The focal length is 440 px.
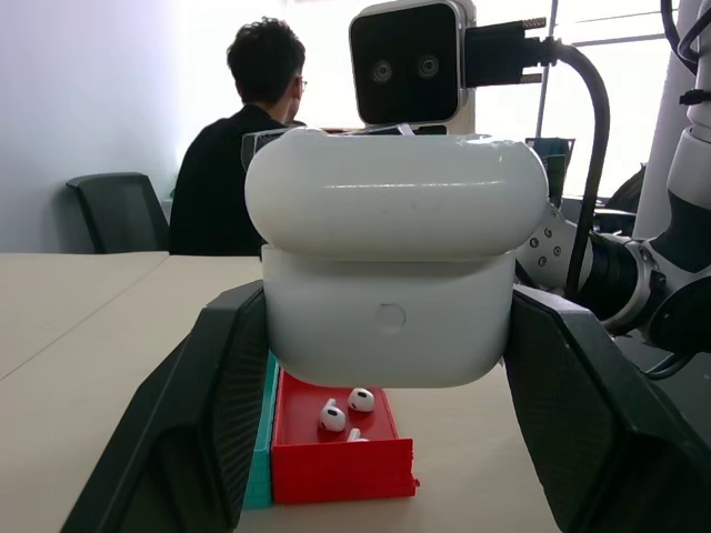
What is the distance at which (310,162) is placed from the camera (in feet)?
0.249

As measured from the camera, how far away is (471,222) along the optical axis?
0.073 meters

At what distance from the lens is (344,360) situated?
0.289ft

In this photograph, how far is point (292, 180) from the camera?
7.5 cm

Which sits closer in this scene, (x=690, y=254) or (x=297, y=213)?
(x=297, y=213)

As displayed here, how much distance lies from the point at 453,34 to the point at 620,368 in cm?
13.9

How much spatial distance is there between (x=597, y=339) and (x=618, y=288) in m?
0.222

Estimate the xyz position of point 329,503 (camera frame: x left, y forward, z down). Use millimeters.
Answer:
(15, 256, 138)

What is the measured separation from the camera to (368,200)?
7.3 centimetres

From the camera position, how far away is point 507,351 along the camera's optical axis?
0.302 ft

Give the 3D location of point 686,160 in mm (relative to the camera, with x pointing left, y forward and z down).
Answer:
(-204, 266, -67)

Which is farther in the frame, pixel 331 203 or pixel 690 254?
pixel 690 254

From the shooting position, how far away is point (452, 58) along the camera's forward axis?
0.531ft

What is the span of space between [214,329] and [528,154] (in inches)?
2.47

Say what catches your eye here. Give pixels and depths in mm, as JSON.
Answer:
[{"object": "white case", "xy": [392, 273], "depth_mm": 82}]

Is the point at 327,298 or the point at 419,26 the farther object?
the point at 419,26

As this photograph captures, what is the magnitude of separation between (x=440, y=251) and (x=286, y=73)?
1012mm

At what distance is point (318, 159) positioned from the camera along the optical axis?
76 mm
